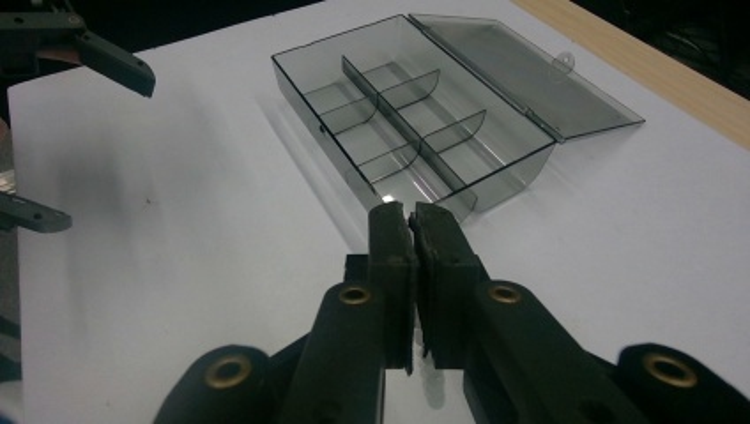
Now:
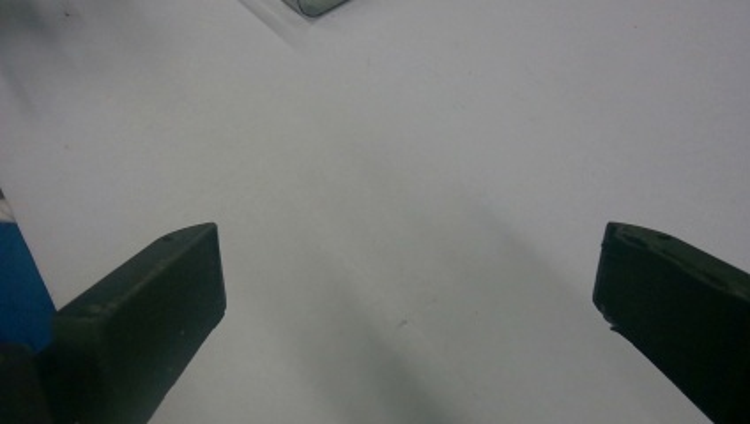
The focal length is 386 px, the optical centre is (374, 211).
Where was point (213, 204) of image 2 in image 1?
out of view
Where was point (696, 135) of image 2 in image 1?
out of view
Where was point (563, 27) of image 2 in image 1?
[705, 302]
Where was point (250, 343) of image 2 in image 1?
out of view
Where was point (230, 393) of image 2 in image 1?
out of view
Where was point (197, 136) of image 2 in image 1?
hidden
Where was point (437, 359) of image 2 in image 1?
out of view
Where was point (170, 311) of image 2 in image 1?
on the gripper
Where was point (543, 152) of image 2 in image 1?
out of view
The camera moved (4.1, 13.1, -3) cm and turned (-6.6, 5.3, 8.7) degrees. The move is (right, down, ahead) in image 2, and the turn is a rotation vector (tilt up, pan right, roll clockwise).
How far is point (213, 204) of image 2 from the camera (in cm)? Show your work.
Same point in image 1: out of view, so can't triangulate
Depth by eye ≈ 20.8 cm
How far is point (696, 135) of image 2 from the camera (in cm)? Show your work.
Same point in image 1: out of view, so can't triangulate
Depth by eye ≈ 22.6 cm
